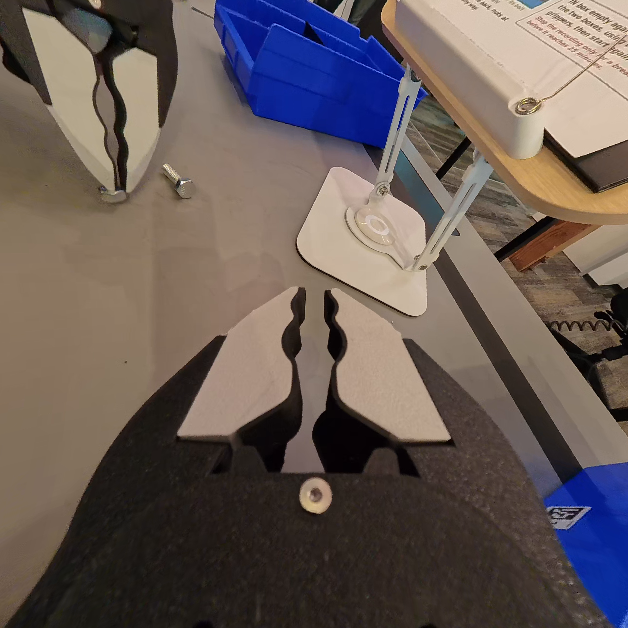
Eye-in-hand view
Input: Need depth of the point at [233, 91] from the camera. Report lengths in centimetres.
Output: Close to 39.3 centimetres.
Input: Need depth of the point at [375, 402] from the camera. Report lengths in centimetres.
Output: Close to 7.1 centimetres.
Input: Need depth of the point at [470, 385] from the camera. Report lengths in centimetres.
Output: Close to 27.5 centimetres.
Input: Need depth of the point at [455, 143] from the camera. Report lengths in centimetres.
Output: Close to 356.9 centimetres.
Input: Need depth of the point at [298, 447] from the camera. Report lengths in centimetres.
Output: Close to 17.7 centimetres.
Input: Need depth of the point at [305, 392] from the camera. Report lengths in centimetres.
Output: Close to 20.0 centimetres.
